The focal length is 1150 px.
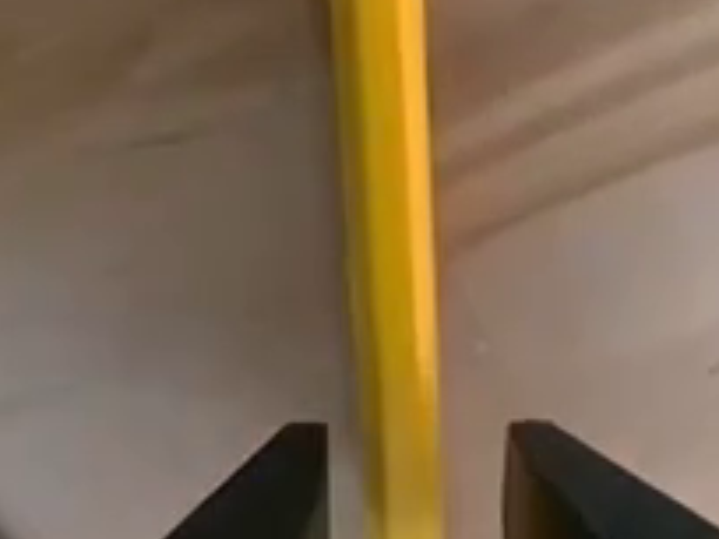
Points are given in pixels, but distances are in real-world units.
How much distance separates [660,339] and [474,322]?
0.018 metres

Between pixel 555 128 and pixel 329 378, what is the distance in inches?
1.28

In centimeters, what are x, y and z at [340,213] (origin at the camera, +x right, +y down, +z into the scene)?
(-0.2, -0.5, 10.7)

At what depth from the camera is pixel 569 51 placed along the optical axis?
0.335 feet

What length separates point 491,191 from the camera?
0.106 m

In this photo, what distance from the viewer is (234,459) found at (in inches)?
4.56

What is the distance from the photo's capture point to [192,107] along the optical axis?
102mm

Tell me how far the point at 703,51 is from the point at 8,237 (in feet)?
0.216

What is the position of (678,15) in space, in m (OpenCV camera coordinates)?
(0.028, -0.022, 0.101)

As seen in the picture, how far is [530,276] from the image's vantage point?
0.110 meters

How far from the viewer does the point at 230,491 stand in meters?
0.086

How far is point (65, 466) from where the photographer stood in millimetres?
116

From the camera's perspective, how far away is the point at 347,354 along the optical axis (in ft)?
0.367

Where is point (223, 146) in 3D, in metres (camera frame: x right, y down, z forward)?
(-0.012, -0.011, 0.104)

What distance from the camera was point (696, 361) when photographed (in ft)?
0.372
